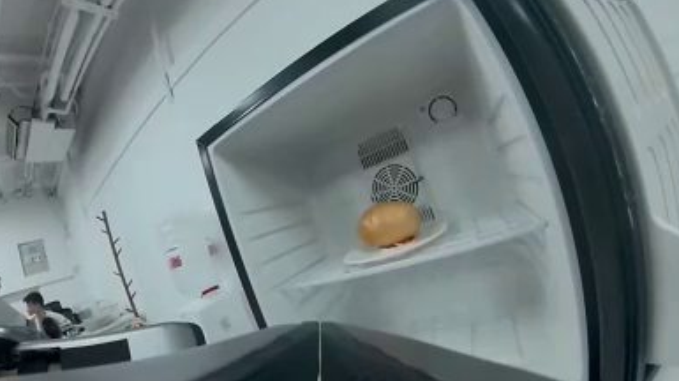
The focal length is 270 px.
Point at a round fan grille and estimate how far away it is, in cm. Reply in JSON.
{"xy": [394, 184], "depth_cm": 45.4}
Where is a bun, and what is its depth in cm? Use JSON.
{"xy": [387, 224], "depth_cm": 35.1}
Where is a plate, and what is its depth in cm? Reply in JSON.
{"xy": [418, 244], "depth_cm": 33.2}
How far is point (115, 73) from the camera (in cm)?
189.2
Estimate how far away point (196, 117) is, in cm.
142.0
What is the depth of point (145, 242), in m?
1.798
